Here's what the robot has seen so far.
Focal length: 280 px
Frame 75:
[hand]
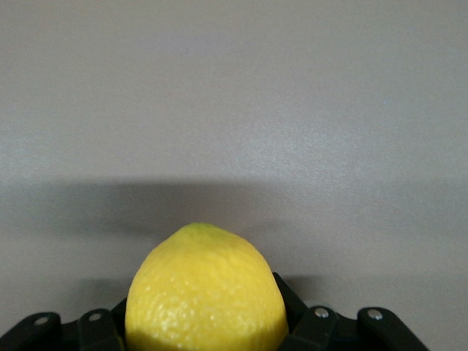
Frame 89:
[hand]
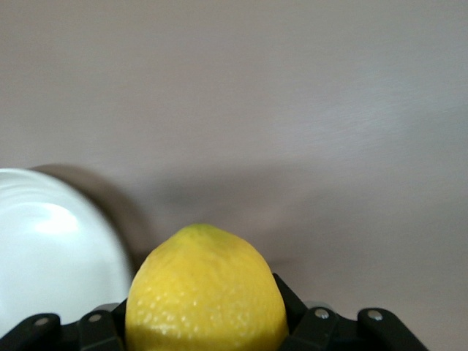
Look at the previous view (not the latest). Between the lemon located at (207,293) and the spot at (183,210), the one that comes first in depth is the lemon located at (207,293).
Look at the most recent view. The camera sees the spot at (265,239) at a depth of 20.6 centimetres.
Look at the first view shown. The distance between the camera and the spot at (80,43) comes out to 15.6 centimetres.
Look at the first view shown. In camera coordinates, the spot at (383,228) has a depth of 15.0 centimetres.
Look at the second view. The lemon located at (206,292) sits 10.2 centimetres from the camera.
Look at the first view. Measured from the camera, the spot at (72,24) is 15.6 centimetres away.
